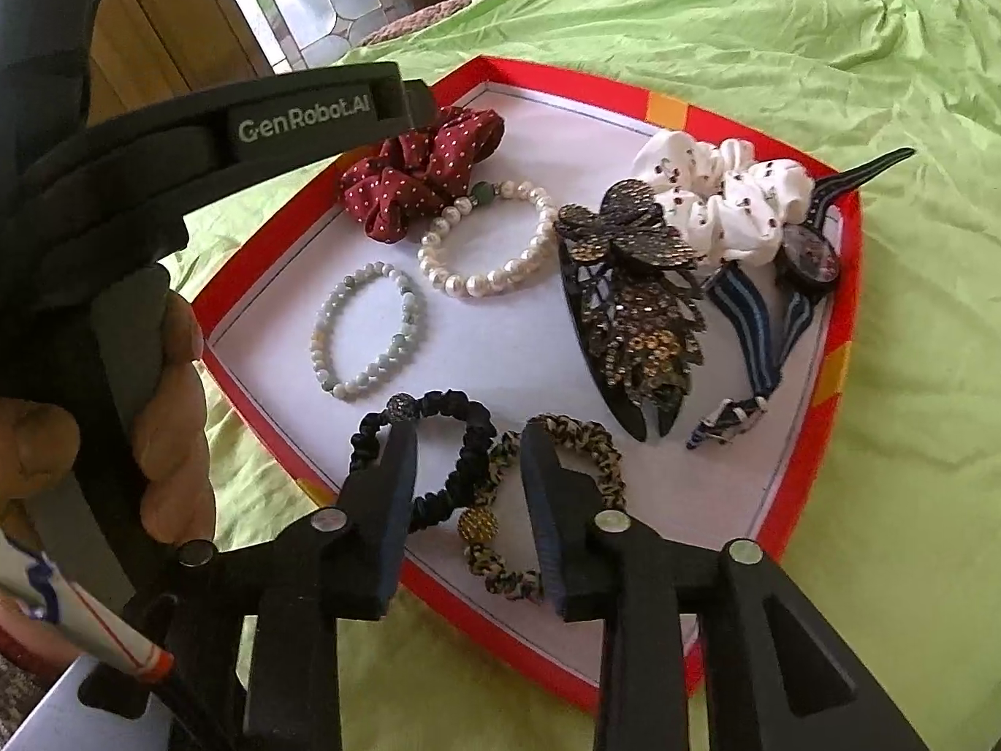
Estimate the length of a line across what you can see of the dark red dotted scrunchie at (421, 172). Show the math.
Actual size ≈ 9.3 cm
Edge pixels: (352, 218), (501, 117)
Apparent size = √((501 − 352)² + (218 − 117)²) = 180 px
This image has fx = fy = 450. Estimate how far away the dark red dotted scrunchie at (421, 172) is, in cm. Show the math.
Distance from the camera = focal length × actual size ÷ apparent size = 450 × 9.3 ÷ 180 = 23.2 cm
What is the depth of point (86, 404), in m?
0.06
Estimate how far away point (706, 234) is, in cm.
15.2
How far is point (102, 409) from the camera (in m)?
0.07
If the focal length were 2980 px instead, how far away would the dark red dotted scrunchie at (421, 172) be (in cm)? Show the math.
Distance from the camera = focal length × actual size ÷ apparent size = 2980 × 9.3 ÷ 180 = 154.0 cm
